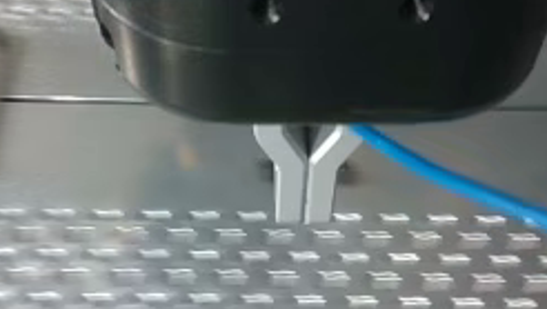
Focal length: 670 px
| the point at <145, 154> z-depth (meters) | 0.303 |
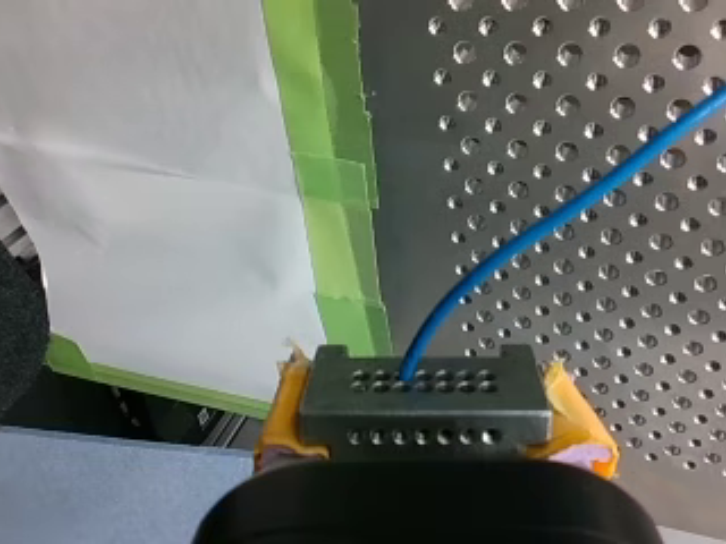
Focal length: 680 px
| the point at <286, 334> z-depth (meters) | 0.435 |
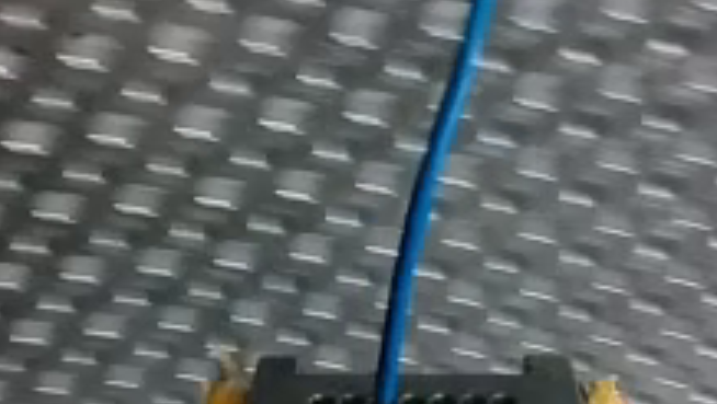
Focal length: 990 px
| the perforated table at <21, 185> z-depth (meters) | 0.245 |
